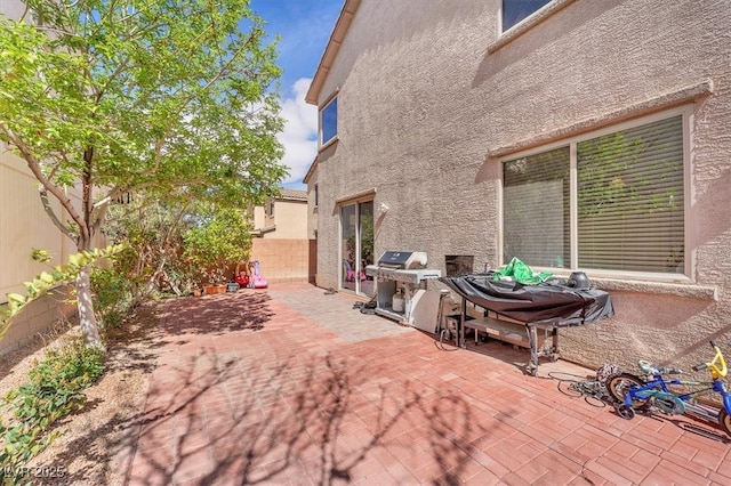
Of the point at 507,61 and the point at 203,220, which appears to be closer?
the point at 507,61

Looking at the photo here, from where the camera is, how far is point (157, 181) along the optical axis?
5672 mm

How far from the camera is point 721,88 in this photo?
3521mm

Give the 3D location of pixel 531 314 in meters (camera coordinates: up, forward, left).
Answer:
(-0.95, 4.21, -2.20)

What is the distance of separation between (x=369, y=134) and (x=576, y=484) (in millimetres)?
8890

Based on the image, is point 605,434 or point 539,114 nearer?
point 605,434

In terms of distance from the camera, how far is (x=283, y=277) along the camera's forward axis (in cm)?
1455

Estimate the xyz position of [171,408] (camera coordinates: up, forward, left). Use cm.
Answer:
(-190, 362, 221)

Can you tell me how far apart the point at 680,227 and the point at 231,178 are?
7.22 meters

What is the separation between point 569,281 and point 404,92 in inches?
241

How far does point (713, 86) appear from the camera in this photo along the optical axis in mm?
3555

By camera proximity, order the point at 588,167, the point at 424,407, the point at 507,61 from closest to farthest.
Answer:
the point at 424,407 < the point at 588,167 < the point at 507,61

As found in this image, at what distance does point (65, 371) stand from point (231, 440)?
8.77 feet

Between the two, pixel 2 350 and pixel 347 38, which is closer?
pixel 2 350

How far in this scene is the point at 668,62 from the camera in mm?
3898

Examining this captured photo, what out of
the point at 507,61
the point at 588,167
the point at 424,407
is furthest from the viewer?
the point at 507,61

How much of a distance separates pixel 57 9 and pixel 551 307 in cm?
772

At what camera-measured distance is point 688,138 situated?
12.4 ft

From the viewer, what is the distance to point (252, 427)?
326 centimetres

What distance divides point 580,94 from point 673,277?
2.81 metres

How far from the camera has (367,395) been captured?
391cm

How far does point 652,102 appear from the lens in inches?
155

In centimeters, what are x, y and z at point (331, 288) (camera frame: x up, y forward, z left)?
(-168, 1181, 125)
